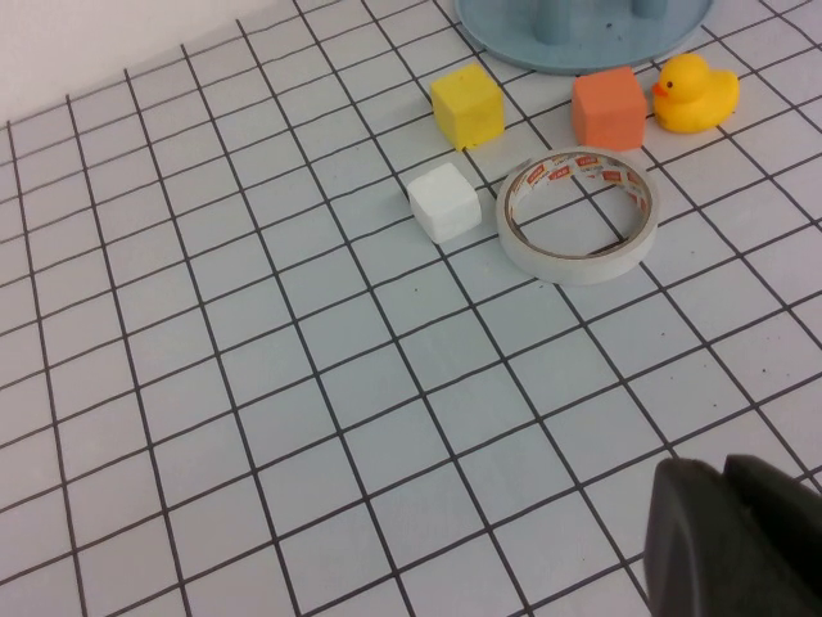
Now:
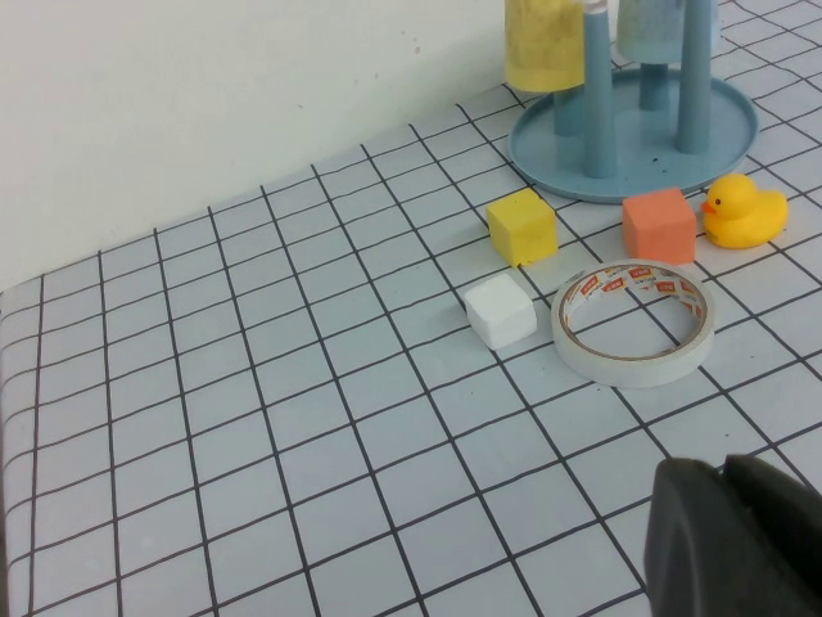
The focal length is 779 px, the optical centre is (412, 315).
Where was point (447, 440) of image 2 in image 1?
[391, 340]
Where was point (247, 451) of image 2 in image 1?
[187, 351]
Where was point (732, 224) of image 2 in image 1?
[682, 108]
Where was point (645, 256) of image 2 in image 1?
[593, 143]
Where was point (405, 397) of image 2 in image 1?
[348, 294]
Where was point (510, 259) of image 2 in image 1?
[455, 141]
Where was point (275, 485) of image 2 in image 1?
[218, 386]
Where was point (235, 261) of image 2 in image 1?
[159, 136]
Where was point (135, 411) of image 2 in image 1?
[65, 307]
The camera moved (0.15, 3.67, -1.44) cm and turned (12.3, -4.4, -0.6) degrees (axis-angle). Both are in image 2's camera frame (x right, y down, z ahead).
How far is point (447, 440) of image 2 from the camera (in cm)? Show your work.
Match in image 1: (391, 340)
Lens distortion: small
With the camera's turn undone = (391, 340) rotated by (-12.3, 4.4, 0.6) degrees = (450, 511)
Disparity in y = 511 - 440 = 71 px
Pixels from centre = 511 - 315 = 196 px
Depth = (focal length * move down - pixels from centre * move ahead) / disparity = (779 * 3.67 - 196 * (-1.44)) / 71 = (2858.93 - (-282.24)) / 71 = 3141.17 / 71 = 44.2 cm
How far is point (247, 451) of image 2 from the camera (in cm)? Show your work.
Match in image 1: (187, 351)
Lens distortion: small
With the camera's turn undone = (187, 351) rotated by (-12.3, 4.4, 0.6) degrees = (243, 519)
Disparity in y = 519 - 451 = 68 px
Pixels from centre = 519 - 315 = 204 px
Depth = (focal length * move down - pixels from centre * move ahead) / disparity = (779 * 3.67 - 204 * (-1.44)) / 68 = (2858.93 - (-293.76)) / 68 = 3152.69 / 68 = 46.4 cm
